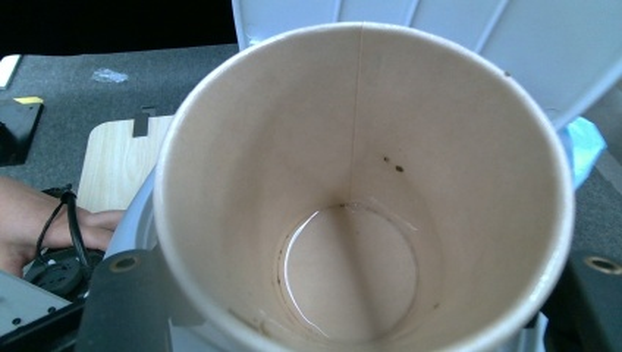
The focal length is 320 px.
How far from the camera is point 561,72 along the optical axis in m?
0.13

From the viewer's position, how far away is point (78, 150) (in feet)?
3.96

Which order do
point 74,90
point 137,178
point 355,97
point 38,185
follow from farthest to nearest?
1. point 74,90
2. point 38,185
3. point 137,178
4. point 355,97

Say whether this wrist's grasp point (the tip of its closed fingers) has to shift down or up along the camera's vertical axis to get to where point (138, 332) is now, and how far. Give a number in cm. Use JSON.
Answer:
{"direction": "down", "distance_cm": 1.9}

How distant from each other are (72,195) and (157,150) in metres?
0.17

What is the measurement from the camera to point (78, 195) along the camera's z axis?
1.345 feet

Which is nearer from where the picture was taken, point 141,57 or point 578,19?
point 578,19

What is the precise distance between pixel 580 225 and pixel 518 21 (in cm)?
144.5

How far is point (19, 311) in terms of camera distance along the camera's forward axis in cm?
22.0

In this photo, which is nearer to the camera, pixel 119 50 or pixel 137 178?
pixel 137 178

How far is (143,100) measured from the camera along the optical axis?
1.35 metres

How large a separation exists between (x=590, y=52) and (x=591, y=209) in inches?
59.03

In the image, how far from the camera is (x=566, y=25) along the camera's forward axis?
0.403 feet

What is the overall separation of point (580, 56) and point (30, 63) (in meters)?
1.95

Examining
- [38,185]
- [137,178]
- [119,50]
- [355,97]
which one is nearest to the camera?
[355,97]

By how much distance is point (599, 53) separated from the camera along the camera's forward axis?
124 mm

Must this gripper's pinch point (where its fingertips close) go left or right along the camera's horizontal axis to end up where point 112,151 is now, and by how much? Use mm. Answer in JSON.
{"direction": "left", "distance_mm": 290}

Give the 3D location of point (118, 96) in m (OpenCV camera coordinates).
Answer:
(-0.826, -0.341, 1.361)

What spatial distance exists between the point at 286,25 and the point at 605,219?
157.4 centimetres

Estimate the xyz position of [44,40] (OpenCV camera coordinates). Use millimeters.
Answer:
(-965, -491, 1151)

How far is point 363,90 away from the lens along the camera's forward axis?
0.12 metres

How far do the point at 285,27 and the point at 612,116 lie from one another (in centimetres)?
203.3

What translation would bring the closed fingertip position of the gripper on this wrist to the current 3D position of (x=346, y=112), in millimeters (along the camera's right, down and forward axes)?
(6, -32, 15)

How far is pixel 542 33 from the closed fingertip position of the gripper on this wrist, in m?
0.11

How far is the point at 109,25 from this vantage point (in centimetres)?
111.1

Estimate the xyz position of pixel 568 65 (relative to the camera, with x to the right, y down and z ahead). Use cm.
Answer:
(10.6, -4.6, 13.1)

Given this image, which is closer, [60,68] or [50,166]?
[50,166]
